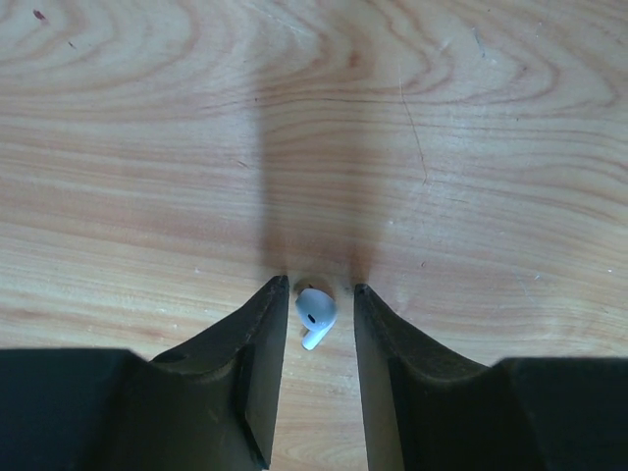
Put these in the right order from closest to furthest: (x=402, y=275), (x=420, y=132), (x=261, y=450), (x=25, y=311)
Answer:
(x=261, y=450), (x=420, y=132), (x=402, y=275), (x=25, y=311)

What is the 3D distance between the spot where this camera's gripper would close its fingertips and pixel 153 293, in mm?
69

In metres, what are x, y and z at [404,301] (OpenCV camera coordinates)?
(0.034, 0.025, 0.154)

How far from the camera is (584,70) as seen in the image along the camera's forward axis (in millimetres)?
104

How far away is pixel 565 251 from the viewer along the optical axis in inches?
5.37

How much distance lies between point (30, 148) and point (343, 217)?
0.107m

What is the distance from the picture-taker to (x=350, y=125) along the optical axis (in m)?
0.116

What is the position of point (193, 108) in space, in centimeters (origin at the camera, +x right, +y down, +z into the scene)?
(-3.8, -3.9, 11.5)

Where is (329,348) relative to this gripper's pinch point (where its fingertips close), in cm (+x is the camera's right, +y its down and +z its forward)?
(0.5, 3.1, 2.2)

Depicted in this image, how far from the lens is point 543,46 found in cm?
10.1

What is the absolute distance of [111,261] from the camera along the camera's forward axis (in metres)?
0.150

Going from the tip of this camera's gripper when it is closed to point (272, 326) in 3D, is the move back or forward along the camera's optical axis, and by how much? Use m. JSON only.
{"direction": "back", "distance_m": 0.043}

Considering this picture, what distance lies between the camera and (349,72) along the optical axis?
10.7 cm

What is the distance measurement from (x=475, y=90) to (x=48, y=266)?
0.555 ft

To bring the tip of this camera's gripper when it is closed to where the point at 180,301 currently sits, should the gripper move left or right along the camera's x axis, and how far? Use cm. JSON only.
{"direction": "left", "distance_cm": 5.8}

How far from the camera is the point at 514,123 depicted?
0.369 ft

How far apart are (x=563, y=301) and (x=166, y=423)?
0.505 feet

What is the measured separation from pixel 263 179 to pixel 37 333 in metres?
0.139

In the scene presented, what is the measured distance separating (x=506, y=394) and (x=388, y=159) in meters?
0.097

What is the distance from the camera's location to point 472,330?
160 mm

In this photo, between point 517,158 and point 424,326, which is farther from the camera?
point 424,326

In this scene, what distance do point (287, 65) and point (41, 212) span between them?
0.106 metres

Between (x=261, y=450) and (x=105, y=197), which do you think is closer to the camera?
(x=261, y=450)

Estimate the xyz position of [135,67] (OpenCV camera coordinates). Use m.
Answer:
(-0.053, -0.050, 0.110)

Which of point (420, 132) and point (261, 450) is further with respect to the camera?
point (420, 132)

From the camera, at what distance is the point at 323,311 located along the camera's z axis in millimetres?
148

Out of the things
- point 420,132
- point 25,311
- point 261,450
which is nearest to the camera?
point 261,450
